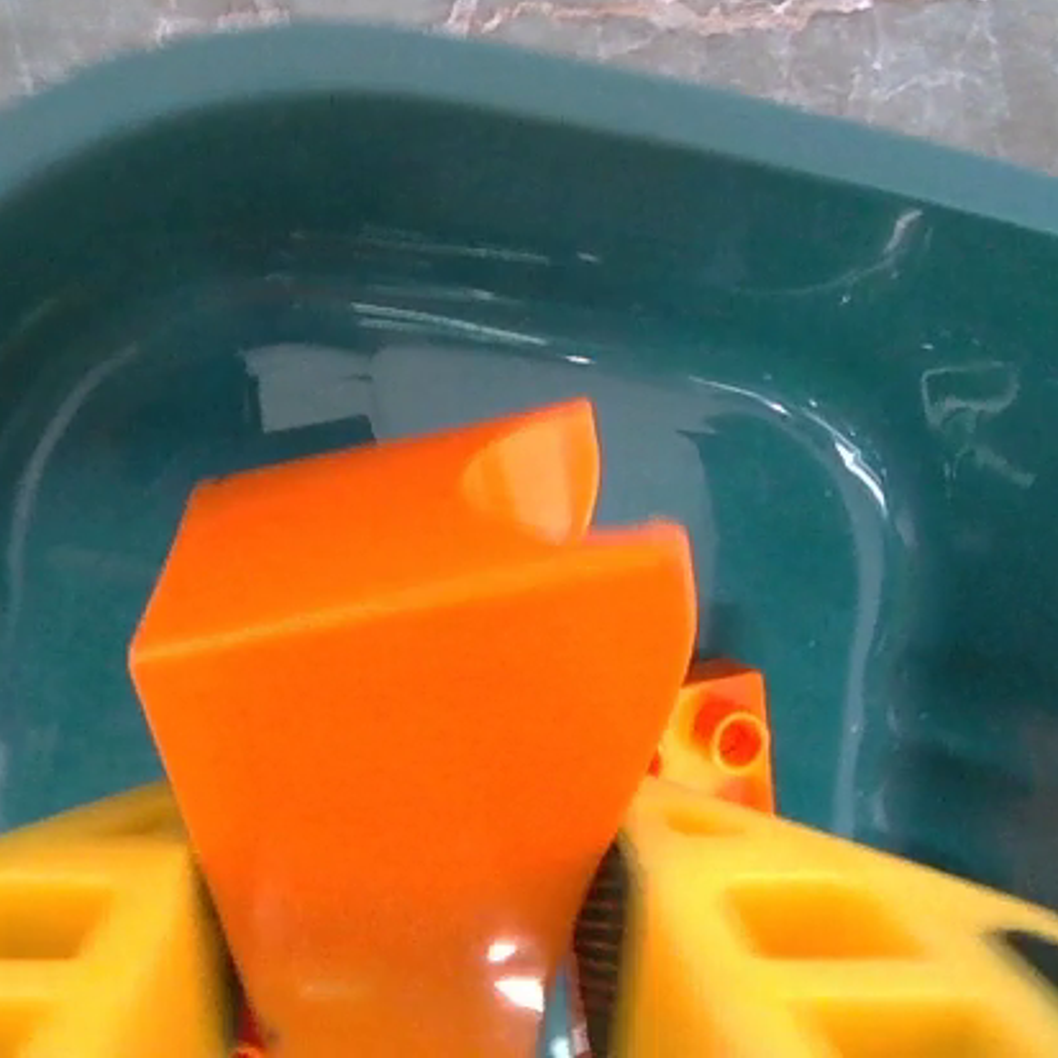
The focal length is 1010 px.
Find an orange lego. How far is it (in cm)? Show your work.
Position in the image: (413, 675)
Endpoints: (179, 808), (673, 702)
Span in the image = √((673 - 179)² + (808 - 702)²) = 505 px
True span ≈ 3.5 cm
Depth = focal length × true span / span in the image = 1010 × 3.5 / 505 = 7.0 cm
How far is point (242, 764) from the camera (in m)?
0.07
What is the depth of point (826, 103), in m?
0.16
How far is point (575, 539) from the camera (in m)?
0.07
